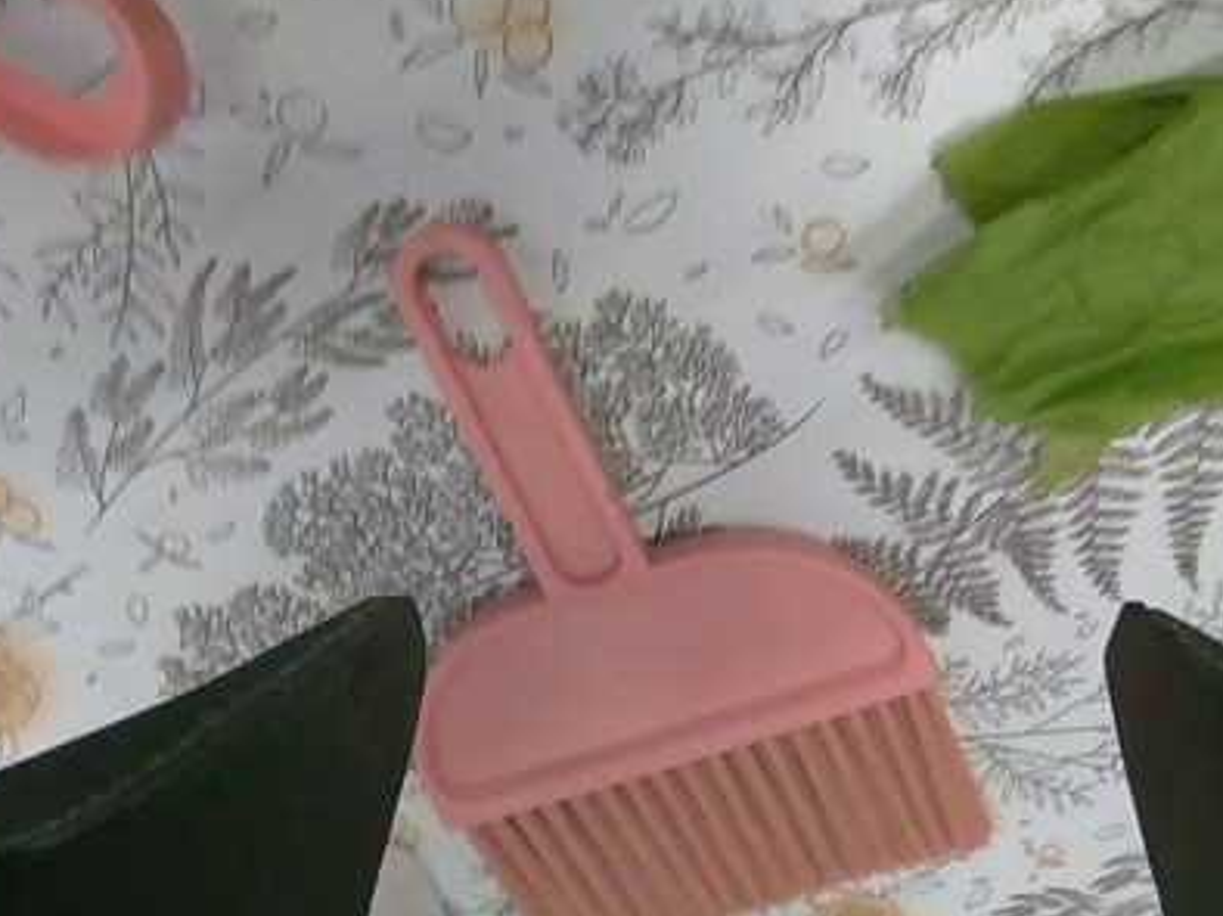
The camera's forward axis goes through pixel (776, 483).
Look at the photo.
- Write the position of the handle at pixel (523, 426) relative to the camera as x, y, z, in cm, using the axes x right, y down, z forward.
= (-5.0, -1.1, 24.0)
- What translation vector, in cm, points from the camera to the green scrap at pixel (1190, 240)? Axes: x right, y down, z forward.
= (7.3, -4.3, 21.5)
